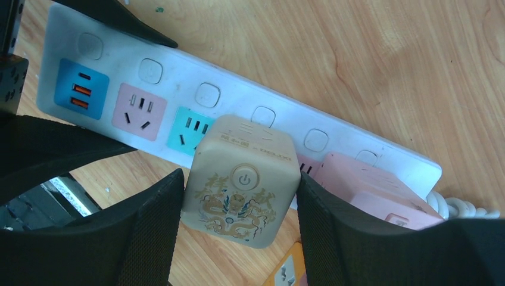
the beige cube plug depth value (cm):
12.5
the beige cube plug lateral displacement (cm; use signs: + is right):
0.3
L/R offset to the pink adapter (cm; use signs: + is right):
6.8
